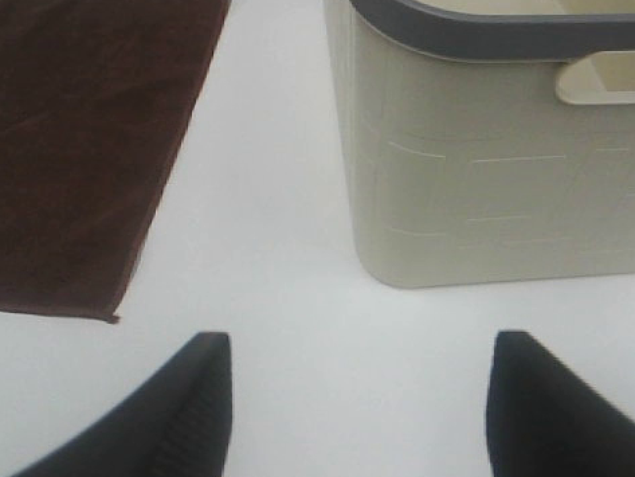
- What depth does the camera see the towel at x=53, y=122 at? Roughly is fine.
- Approximately 49 centimeters
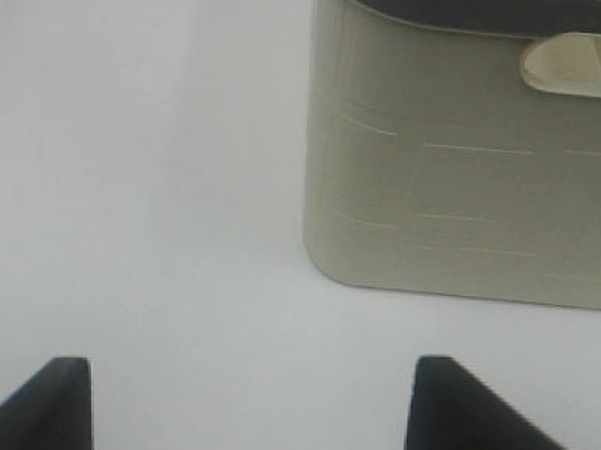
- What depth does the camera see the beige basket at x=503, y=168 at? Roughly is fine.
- Approximately 32 centimeters
